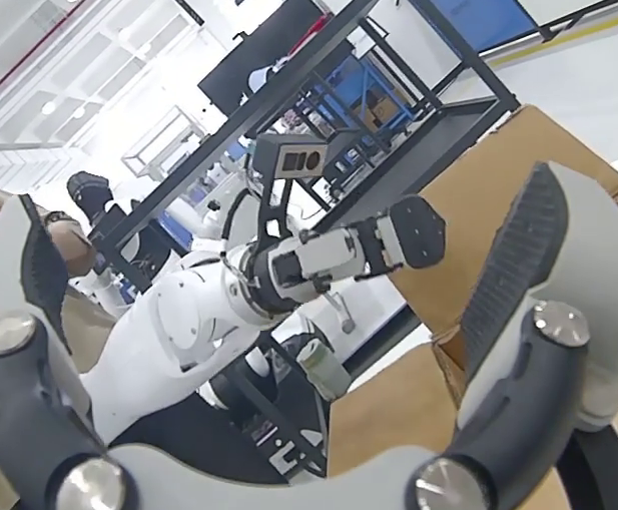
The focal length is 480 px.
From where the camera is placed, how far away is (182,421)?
94.6cm

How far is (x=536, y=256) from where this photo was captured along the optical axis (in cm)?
8.6

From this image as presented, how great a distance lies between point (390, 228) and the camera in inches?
15.50

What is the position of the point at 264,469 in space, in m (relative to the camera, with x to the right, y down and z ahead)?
(-0.091, 0.418, 1.061)

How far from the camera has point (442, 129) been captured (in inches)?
38.82

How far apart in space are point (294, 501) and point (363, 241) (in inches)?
13.13

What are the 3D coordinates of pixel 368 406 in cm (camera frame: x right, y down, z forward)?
(5.0, 13.5, 47.4)

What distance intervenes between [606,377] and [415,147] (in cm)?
100.9

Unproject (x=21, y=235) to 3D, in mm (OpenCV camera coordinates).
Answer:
(-61, -3, 101)

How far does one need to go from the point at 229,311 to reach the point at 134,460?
40.1cm

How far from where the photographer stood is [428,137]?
1.020m

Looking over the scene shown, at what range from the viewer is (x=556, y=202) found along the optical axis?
0.288 feet

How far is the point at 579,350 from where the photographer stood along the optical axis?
7.5 centimetres

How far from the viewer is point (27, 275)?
0.308 ft

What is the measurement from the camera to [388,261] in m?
0.396

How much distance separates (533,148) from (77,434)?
48.2 centimetres
